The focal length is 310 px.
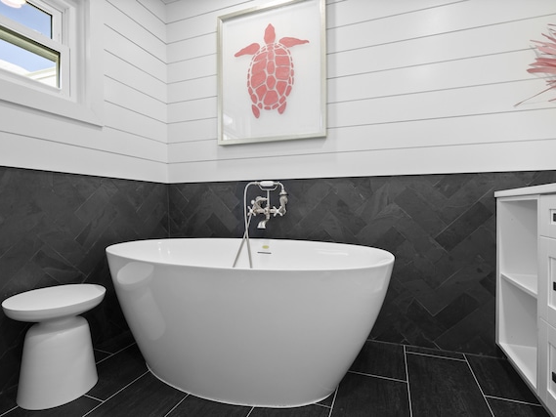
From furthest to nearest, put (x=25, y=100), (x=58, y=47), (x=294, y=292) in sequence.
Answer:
(x=58, y=47) > (x=25, y=100) > (x=294, y=292)

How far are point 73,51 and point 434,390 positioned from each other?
2702mm

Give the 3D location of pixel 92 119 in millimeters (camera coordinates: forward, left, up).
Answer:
(1892, 1125, 538)

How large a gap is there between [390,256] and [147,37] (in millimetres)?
2332

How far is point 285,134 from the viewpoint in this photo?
220cm

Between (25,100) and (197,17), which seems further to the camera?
(197,17)

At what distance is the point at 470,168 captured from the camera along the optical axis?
71.0 inches

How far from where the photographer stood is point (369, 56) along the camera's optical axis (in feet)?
6.54

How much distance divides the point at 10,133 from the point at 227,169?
1262mm

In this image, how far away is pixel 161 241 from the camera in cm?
210

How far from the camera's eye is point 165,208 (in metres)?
2.55

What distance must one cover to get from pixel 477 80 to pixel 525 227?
848 mm

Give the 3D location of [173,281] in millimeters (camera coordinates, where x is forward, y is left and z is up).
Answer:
(1288, 430, -301)

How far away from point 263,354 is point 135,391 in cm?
69

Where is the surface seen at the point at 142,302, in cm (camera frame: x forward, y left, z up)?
(141, 61, -42)

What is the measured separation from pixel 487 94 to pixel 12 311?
8.29 ft

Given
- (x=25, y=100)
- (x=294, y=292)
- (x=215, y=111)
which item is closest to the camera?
(x=294, y=292)

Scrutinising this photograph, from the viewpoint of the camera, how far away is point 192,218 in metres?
2.48

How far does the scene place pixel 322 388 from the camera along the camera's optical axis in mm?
1351

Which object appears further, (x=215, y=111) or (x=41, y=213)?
(x=215, y=111)

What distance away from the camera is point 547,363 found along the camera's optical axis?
1.20 meters

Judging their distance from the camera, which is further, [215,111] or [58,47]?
[215,111]

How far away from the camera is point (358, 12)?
2.02 meters
